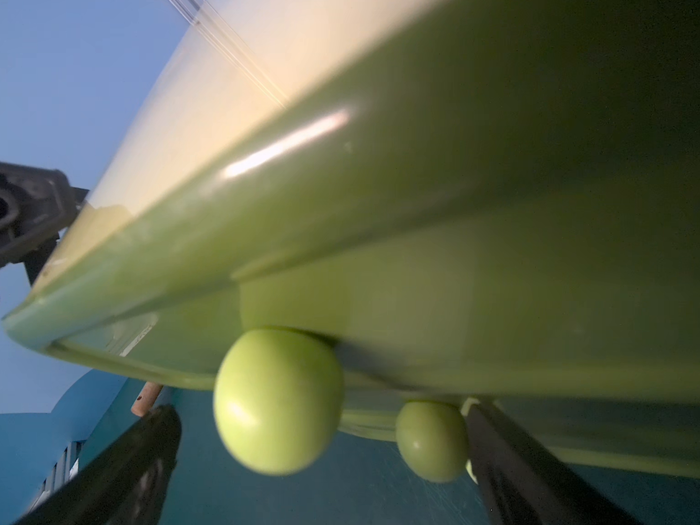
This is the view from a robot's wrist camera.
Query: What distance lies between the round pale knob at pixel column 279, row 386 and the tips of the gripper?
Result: 5.3 cm
